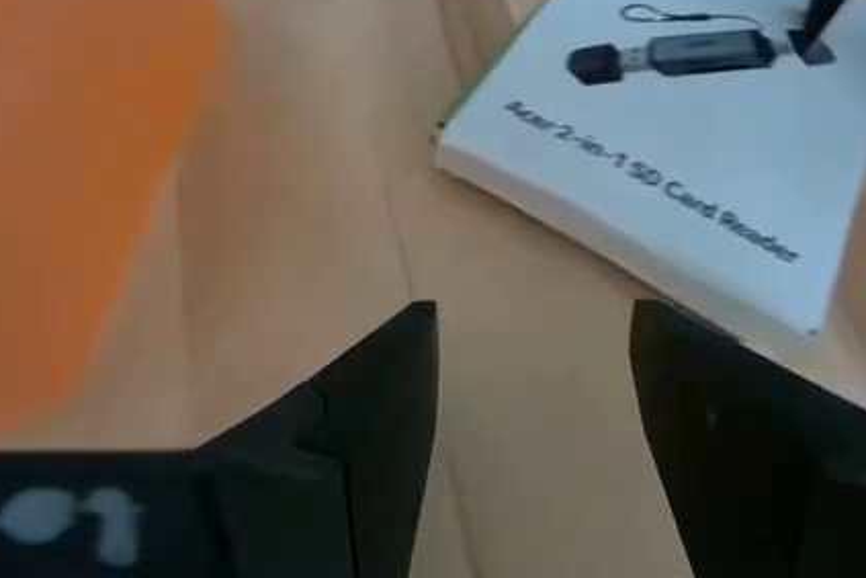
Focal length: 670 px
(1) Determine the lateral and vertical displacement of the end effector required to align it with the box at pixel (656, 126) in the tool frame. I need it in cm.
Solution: right 3.1 cm / up 2.2 cm
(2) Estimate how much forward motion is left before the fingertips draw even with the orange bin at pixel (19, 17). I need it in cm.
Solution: roughly 7.3 cm
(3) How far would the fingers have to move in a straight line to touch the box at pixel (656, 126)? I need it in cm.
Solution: roughly 7.0 cm
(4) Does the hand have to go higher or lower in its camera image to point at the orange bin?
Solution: up
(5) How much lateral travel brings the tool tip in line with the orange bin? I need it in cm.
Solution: left 12.5 cm
